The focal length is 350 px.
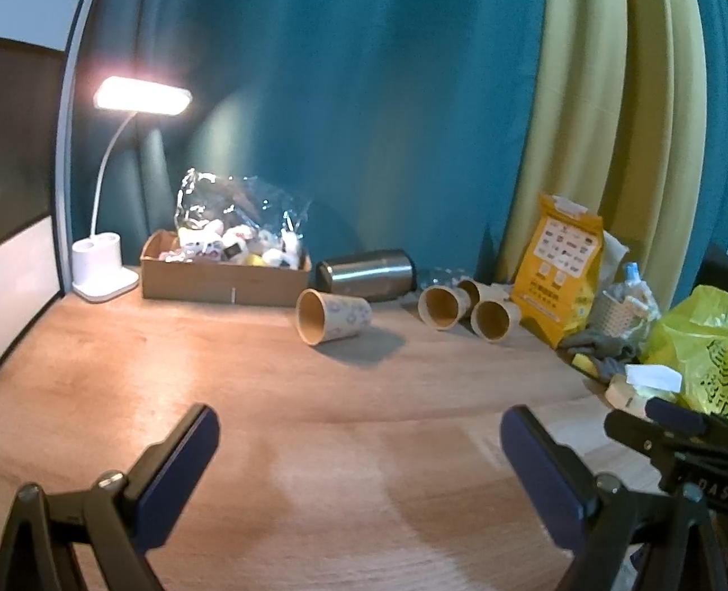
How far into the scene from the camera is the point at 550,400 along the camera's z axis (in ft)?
1.405

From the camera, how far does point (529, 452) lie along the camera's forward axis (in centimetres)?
8.7

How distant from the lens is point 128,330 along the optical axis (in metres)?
0.370

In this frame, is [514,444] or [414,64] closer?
[514,444]

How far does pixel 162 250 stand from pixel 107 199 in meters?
0.134

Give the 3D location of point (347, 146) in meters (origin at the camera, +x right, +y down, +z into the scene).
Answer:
(-0.027, -0.251, 0.544)

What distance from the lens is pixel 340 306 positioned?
1.431ft

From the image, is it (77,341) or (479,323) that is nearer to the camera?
(77,341)

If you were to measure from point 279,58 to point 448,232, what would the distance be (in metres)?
0.452

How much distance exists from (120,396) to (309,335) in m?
0.256

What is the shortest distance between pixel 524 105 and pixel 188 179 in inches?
25.56

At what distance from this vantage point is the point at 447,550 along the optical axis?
0.213 metres

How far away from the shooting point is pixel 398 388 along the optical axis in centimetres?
40.0

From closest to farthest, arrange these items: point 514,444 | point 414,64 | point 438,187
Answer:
point 514,444
point 414,64
point 438,187

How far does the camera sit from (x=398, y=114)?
1.761 ft

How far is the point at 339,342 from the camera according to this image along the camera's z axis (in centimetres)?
46.5

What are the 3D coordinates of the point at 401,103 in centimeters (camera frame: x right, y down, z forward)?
(6.6, -33.2, 52.9)
